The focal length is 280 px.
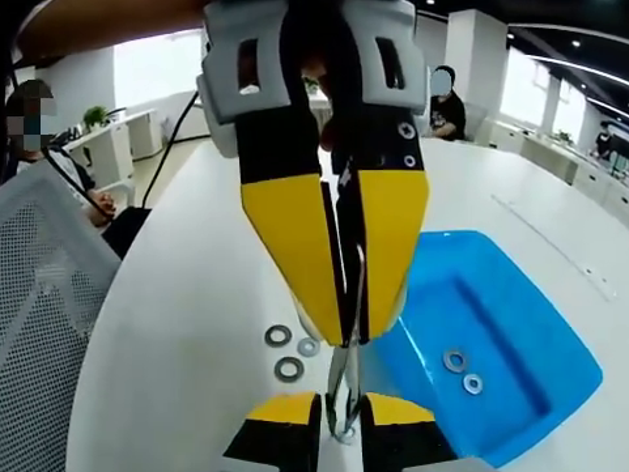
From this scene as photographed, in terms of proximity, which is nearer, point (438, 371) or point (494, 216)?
point (438, 371)

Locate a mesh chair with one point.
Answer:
(1, 344)

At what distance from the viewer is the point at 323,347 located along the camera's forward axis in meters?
0.178

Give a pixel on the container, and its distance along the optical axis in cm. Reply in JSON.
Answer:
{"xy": [511, 344], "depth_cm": 16.1}

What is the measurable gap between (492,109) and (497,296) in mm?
4864

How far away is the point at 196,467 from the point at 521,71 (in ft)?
19.149

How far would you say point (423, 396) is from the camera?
112 millimetres

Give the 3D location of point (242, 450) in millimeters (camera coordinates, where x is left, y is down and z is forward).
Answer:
(22, 58, 58)

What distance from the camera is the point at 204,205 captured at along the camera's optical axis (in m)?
0.367

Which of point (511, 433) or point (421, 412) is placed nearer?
point (421, 412)

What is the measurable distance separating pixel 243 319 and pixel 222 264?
0.075m

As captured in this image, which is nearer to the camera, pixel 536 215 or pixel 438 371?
pixel 438 371

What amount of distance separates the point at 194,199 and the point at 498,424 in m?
0.436

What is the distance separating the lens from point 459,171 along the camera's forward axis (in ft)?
1.758

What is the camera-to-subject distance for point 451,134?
1.969 metres

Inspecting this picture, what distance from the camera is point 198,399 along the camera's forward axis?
0.140m

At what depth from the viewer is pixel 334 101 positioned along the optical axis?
0.083m

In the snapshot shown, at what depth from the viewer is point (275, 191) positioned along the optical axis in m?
0.071

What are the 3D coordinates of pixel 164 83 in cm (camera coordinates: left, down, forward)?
(246.1, -252.2, 350.0)
